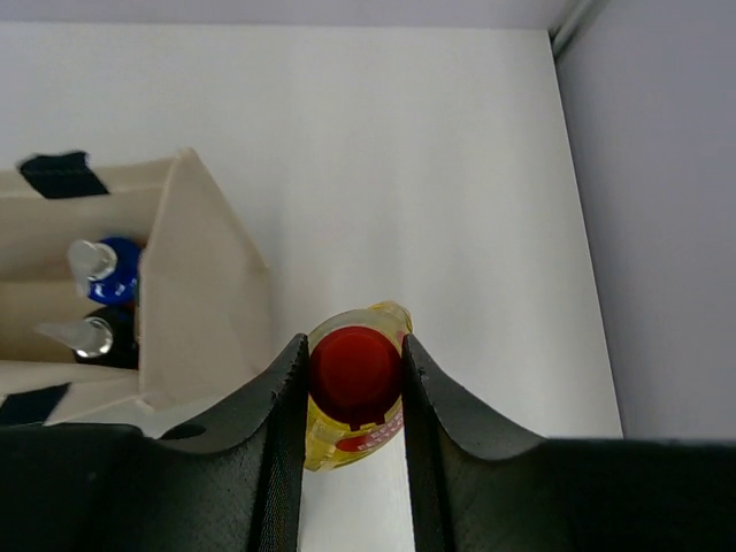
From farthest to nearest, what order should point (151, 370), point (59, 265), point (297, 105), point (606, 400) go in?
point (297, 105)
point (606, 400)
point (59, 265)
point (151, 370)

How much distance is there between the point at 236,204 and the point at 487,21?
410mm

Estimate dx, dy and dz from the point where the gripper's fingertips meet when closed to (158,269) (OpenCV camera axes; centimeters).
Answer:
(-11.0, -2.6, 9.5)

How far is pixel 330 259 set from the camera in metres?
0.518

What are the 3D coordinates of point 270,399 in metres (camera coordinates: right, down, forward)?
(-0.020, 0.024, 0.091)

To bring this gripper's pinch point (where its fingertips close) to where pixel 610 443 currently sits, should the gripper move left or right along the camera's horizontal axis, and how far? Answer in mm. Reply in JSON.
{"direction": "right", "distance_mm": 22}

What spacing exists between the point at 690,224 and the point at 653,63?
0.576 feet

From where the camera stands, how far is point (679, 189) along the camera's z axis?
17.37 inches

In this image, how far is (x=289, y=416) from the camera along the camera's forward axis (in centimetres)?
8.4

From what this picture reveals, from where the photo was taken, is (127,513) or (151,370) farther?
(151,370)

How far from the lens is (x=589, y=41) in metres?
0.565

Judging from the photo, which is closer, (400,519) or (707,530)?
(707,530)

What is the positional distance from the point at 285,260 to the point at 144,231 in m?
0.183

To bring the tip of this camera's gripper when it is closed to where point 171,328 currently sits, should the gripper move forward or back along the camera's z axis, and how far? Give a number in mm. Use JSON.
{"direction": "forward", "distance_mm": 107}

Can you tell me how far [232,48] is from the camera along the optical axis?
564 millimetres

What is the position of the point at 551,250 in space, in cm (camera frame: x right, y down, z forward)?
(22.4, -3.6, 54.8)

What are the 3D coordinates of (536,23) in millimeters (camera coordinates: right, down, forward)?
(228, -347, 603)

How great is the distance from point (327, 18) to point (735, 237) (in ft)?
1.677

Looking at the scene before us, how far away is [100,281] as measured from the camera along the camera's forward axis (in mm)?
329

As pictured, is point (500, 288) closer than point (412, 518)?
No

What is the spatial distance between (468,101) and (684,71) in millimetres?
235

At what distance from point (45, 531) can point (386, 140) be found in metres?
0.562

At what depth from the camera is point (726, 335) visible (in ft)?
1.307

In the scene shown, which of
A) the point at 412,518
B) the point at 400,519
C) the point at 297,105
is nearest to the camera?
the point at 412,518

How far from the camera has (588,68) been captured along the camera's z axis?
0.571 m

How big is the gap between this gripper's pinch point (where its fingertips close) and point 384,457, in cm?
37.0

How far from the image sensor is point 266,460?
0.066 m
